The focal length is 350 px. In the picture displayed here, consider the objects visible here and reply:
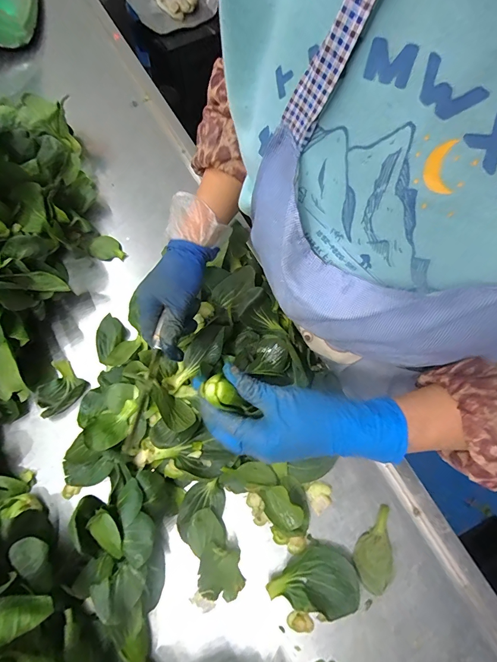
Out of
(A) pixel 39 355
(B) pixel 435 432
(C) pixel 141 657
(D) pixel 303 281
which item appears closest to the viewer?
(D) pixel 303 281

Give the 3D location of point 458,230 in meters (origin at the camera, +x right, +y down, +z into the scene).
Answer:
(0.111, -0.053, 0.186)

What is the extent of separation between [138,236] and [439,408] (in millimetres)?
489

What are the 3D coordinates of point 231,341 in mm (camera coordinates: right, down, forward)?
(-22, 14, 464)

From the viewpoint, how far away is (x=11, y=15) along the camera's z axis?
2.242 ft

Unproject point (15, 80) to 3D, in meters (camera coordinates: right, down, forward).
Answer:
(-0.489, -0.526, 0.738)

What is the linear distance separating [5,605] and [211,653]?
0.745 ft

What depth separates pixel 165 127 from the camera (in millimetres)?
631

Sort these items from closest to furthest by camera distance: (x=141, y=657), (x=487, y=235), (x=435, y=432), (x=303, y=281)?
(x=487, y=235) < (x=303, y=281) < (x=435, y=432) < (x=141, y=657)

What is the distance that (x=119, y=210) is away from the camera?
0.582 m

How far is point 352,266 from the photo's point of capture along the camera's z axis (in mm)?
243

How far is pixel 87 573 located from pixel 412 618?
372 mm

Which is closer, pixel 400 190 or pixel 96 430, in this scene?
pixel 400 190

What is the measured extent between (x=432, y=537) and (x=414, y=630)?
0.099m

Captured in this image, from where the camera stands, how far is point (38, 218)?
0.511 m

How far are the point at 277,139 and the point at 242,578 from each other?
0.457 m

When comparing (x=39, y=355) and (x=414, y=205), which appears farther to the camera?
(x=39, y=355)

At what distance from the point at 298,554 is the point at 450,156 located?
431 millimetres

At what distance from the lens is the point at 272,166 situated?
259 mm

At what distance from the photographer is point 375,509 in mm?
431

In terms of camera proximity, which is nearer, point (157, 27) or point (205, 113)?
point (205, 113)

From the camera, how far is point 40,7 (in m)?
0.730

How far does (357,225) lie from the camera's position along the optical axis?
0.740 feet
